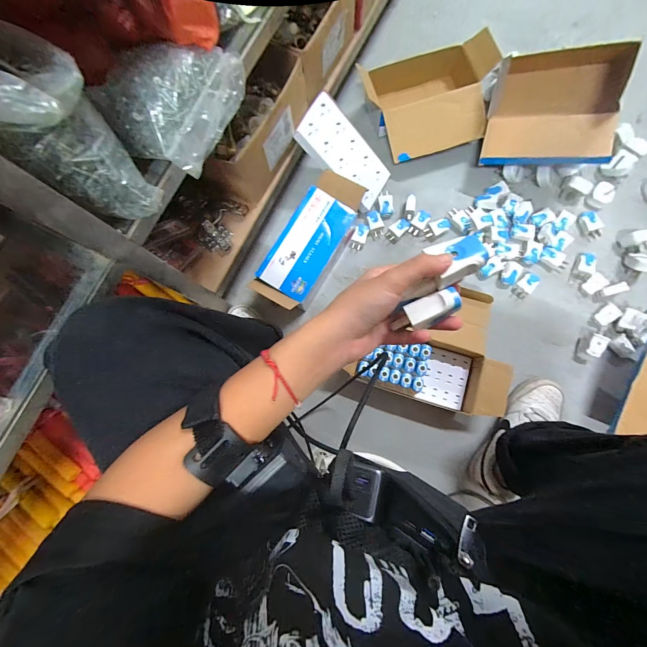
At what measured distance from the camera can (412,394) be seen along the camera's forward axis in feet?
1.931

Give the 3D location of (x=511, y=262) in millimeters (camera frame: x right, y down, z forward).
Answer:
(385, -125, 619)

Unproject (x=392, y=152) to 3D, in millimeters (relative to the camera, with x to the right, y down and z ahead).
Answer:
(150, -369, 652)

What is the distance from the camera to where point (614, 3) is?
68.8 centimetres

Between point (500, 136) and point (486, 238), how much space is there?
0.652 feet

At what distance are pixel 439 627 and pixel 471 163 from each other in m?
0.775

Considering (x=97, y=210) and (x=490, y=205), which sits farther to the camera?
(x=490, y=205)

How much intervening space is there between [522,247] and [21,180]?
0.761 meters

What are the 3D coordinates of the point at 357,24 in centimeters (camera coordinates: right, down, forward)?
(6.9, -59.5, 60.2)

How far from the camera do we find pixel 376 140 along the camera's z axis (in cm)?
70.3

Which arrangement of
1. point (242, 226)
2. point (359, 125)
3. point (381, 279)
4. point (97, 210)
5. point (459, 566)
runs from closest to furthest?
point (381, 279), point (459, 566), point (97, 210), point (242, 226), point (359, 125)

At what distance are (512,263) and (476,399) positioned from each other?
0.958 ft

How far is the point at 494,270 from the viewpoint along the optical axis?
0.625 meters

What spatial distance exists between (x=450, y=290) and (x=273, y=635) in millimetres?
238

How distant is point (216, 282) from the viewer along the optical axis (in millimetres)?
558

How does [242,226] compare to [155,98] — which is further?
[242,226]

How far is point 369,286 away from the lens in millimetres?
215

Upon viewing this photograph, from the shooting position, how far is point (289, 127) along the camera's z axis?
53.9cm

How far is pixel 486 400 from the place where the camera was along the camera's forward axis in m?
0.538

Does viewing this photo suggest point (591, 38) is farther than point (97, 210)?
Yes

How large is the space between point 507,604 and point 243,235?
581mm

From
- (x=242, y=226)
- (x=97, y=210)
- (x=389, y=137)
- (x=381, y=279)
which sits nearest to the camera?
(x=381, y=279)

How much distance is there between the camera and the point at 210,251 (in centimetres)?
56.8
